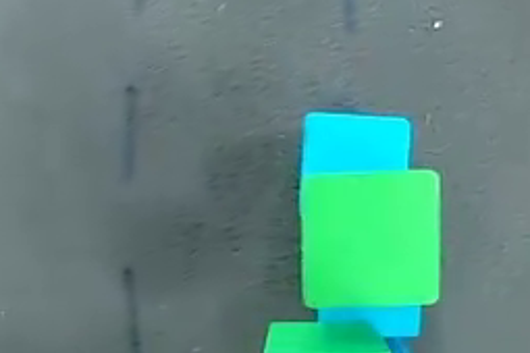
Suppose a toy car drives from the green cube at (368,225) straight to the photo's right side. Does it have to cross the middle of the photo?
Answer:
no
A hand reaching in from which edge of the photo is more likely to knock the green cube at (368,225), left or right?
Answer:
right
